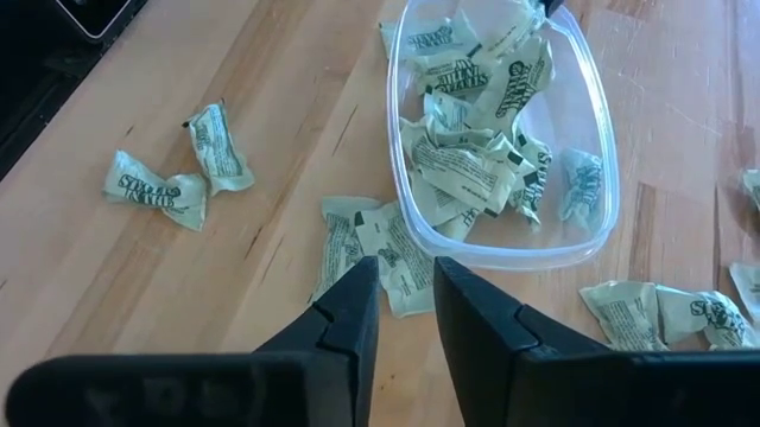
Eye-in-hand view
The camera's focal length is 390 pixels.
Query: Which sits closer to the frame's left border: the packet at (135, 187) or the pale wrapper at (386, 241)?
Result: the packet
Query: If a tool must reach the pale wrapper from the side not facing the packet at (135, 187), is that left or right, from the camera's view?
Result: right
